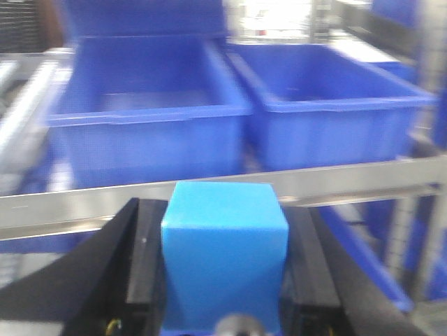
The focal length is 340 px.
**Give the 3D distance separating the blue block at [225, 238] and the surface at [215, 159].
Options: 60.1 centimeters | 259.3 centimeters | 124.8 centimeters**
60.1 centimeters

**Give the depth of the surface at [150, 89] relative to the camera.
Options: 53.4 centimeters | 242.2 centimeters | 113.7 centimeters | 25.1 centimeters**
113.7 centimeters

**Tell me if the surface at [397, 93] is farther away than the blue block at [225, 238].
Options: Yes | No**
Yes

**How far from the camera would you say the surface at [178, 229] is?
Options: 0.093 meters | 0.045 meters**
0.093 meters

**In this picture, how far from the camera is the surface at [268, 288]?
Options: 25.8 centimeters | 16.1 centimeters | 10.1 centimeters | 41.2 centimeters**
10.1 centimeters

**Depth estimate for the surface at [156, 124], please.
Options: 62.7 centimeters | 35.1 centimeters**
62.7 centimeters

